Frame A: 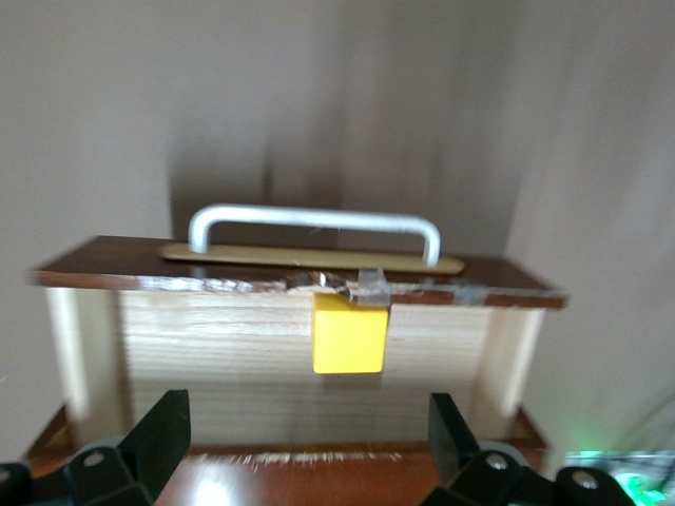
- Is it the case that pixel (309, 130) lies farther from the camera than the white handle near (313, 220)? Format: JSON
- {"value": true}
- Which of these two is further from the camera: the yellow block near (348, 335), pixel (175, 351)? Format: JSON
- {"value": "pixel (175, 351)"}
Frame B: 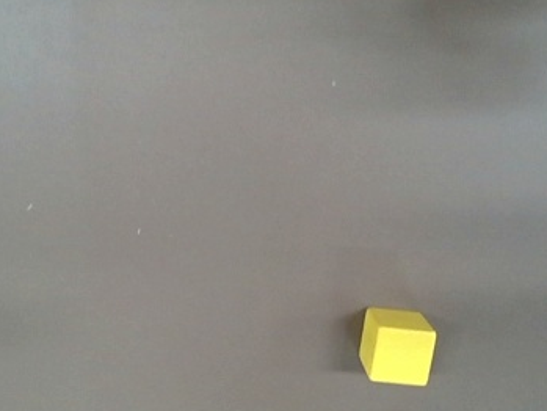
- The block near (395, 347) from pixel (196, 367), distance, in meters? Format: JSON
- {"value_m": 0.182}
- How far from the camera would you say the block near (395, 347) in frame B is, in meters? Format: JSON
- {"value_m": 0.514}
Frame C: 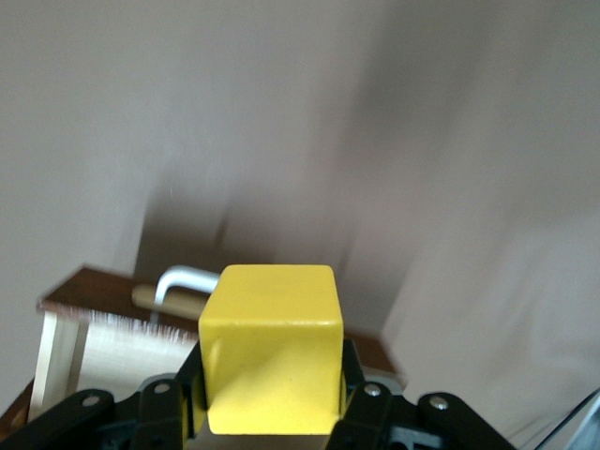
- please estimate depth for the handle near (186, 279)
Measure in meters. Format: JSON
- {"value_m": 0.323}
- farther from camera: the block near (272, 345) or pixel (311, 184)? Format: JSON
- {"value": "pixel (311, 184)"}
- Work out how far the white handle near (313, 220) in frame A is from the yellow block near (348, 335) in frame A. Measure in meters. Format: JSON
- {"value_m": 0.083}
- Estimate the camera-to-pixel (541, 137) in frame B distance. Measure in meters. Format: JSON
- {"value_m": 0.533}
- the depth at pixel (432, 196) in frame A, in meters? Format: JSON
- {"value_m": 0.432}
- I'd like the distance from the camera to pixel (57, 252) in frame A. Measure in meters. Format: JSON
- {"value_m": 0.420}
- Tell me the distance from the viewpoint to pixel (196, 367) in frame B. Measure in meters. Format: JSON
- {"value_m": 0.559}
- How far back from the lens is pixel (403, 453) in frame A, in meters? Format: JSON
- {"value_m": 0.301}
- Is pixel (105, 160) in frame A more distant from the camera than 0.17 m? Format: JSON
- {"value": true}
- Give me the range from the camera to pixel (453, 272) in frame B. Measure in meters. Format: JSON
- {"value_m": 0.553}
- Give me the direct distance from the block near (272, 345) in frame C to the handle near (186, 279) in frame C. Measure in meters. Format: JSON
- {"value_m": 0.204}
